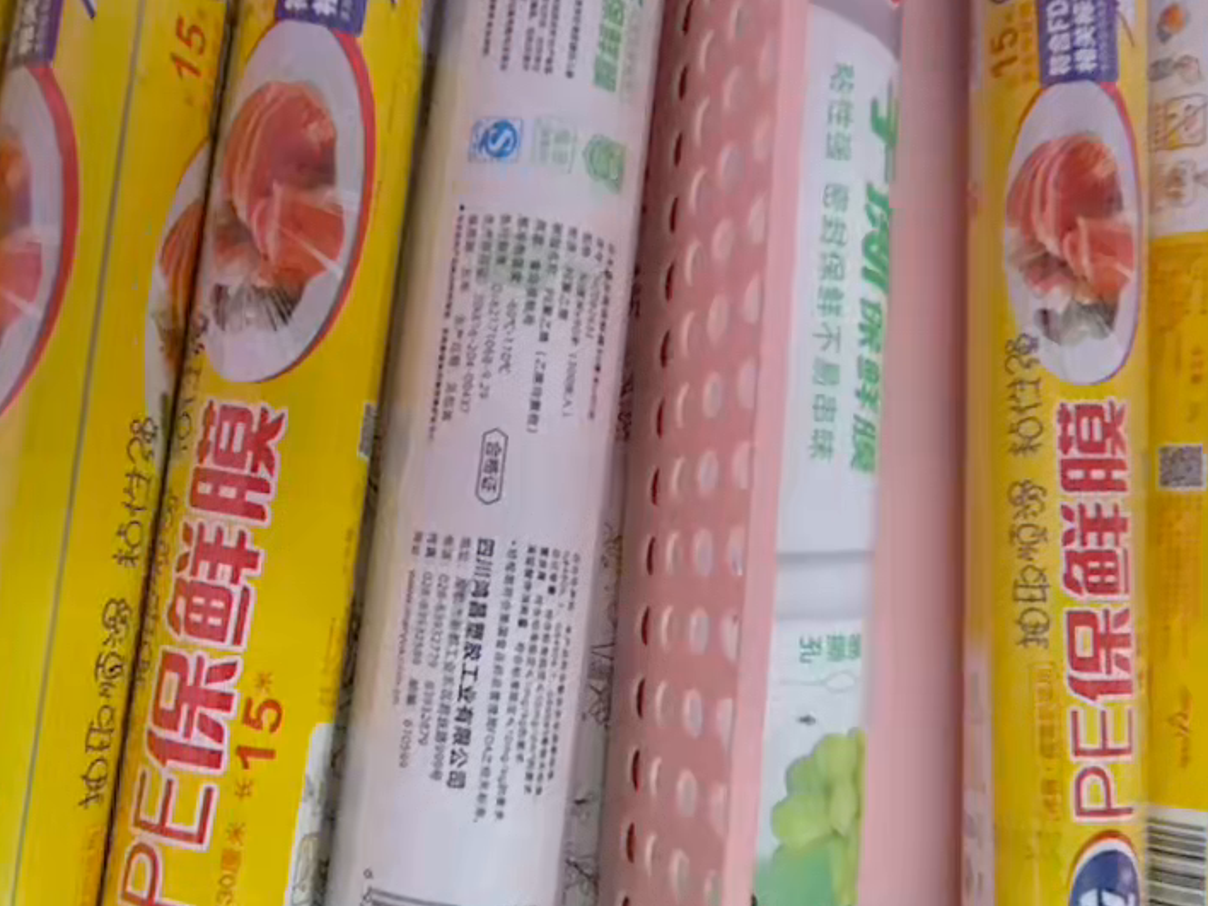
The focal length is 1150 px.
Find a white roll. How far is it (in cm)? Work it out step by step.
Position in the image: (500, 412)
Edges: (392, 360), (617, 388)
Size in the image = √((617 − 392)² + (388 − 360)²) = 227 px
True size ≈ 4.6 cm
Depth = focal length × true size ÷ size in the image = 1150 × 4.6 ÷ 227 = 23.3 cm
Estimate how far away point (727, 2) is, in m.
0.244
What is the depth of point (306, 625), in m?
0.224
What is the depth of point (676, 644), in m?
0.234
